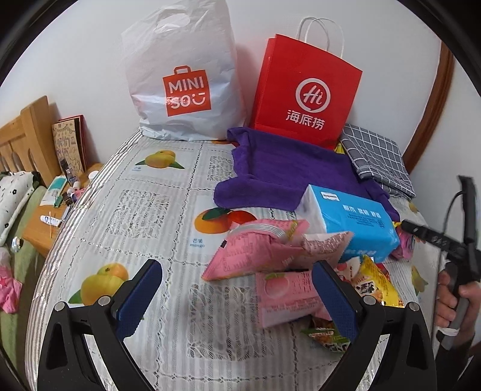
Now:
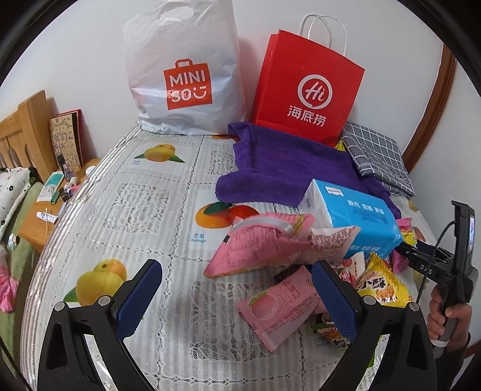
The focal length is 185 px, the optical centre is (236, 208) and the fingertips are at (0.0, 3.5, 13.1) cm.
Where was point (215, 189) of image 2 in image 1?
[214, 195]
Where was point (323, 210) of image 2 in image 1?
[317, 216]
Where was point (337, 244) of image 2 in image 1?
[330, 249]
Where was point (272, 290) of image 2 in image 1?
[267, 294]
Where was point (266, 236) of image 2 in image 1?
[259, 242]
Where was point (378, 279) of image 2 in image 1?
[366, 284]
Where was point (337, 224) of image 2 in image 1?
[331, 229]
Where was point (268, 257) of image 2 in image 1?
[262, 263]
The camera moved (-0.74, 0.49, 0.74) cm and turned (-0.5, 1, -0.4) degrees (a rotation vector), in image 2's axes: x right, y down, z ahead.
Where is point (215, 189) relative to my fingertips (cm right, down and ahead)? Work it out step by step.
Match in image 1: (214, 195)
Lens distortion: small
Without the rotation = (214, 195) rotated by (0.5, -1, 0.4) degrees = (211, 193)
Disparity in x = 211 − 215 = -4 px, too small to triangulate
Depth by eye ≈ 23.7 cm
Right of the camera = (x − centre x) × depth ÷ focal length = (215 − 236) × 23.7 ÷ 185 = -2.7 cm
Down from the camera = (y − centre y) × depth ÷ focal length = (189 − 208) × 23.7 ÷ 185 = -2.4 cm
Offset = (right, down, depth) − fingertips = (-2.7, -2.4, 23.7) − (0.0, 3.5, 13.1) = (-2.7, -5.9, 10.6) cm
Between the fingers? no
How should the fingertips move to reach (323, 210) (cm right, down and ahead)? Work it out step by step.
Match in image 1: (317, 216)
Lens distortion: small
Without the rotation = (317, 216) rotated by (0.5, -1, 0.4) degrees = (313, 215)
Disparity in x = 313 − 323 = -10 px
Pixels from centre = 313 − 236 = 77 px
Depth = (focal length × move right − pixels from centre × move ahead) ÷ disparity = (185 × (-0.74) − 77 × 0.74) ÷ (-10) = (-136.9 − 56.98) ÷ (-10) = -193.88 ÷ (-10) = 19.4 cm
Right of the camera ≈ 9.8 cm
Down from the camera ≈ 0.3 cm
Offset = (right, down, depth) − fingertips = (9.8, 0.3, 19.4) − (0.0, 3.5, 13.1) = (9.8, -3.2, 6.3) cm
Between the fingers? no
